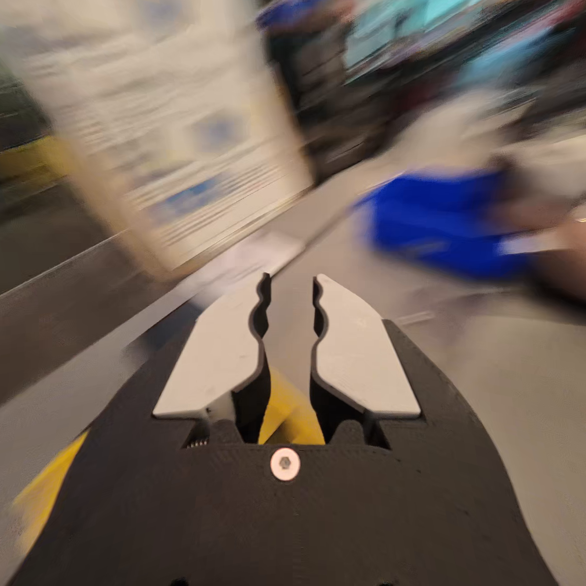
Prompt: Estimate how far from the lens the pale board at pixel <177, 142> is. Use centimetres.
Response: Approx. 35.4 cm.

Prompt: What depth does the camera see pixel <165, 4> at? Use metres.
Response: Approx. 0.320 m.

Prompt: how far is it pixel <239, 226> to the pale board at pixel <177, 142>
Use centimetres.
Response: Approx. 14.3 cm.

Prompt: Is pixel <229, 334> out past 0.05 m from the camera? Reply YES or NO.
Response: YES.

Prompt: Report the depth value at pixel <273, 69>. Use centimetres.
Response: Approx. 212.6 cm.

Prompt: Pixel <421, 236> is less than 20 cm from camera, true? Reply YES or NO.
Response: NO.

